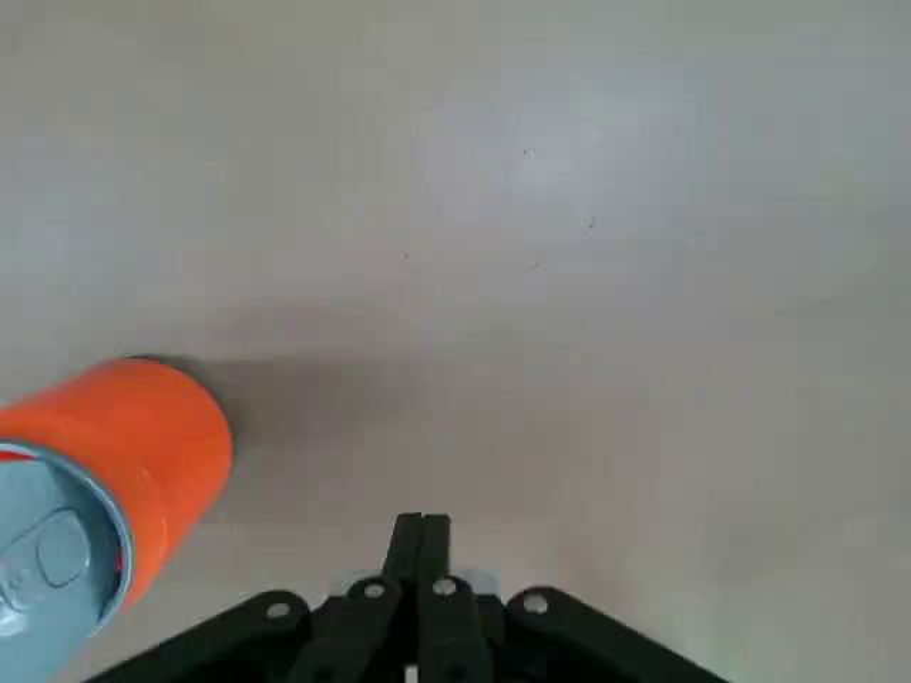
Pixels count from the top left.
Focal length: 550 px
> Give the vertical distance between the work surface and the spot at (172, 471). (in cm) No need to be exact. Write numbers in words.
thirteen centimetres
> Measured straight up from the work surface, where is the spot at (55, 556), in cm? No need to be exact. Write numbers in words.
twenty centimetres
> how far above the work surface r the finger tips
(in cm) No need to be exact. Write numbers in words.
forty-two centimetres
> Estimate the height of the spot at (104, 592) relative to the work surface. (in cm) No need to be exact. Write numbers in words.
twenty centimetres
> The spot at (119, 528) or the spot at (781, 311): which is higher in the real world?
the spot at (119, 528)
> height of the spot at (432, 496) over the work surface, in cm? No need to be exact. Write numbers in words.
zero centimetres
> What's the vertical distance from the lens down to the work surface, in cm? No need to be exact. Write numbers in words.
fifty-six centimetres
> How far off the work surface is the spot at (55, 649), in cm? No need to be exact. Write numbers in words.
twenty centimetres
